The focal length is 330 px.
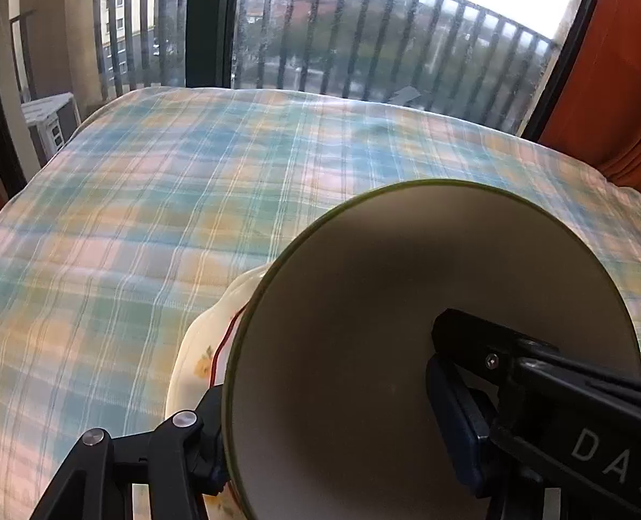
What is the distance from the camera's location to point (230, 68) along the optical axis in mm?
594

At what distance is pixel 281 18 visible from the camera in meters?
0.525

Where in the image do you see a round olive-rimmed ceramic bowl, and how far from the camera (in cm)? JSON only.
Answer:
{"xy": [398, 351], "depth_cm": 11.9}

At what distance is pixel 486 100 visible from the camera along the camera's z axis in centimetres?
61.4

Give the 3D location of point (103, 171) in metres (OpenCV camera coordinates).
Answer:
(-0.241, -0.098, 0.299)

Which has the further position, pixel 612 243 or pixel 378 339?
pixel 612 243

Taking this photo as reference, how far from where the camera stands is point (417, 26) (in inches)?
20.20

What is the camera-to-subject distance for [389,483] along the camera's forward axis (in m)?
0.104

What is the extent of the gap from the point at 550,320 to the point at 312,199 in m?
0.238

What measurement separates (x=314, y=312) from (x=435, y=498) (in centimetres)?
9.4

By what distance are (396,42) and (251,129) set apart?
0.398 m

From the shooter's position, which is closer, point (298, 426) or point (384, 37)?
point (298, 426)

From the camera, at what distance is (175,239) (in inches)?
9.91

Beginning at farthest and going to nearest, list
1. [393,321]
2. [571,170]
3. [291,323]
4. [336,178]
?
[571,170], [336,178], [393,321], [291,323]

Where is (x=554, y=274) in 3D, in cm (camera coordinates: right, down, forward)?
(8.4, 0.5, 9.7)

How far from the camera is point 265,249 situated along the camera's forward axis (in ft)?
0.846

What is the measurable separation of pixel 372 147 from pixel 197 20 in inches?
17.00

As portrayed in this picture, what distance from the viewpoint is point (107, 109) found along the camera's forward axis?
0.392 metres
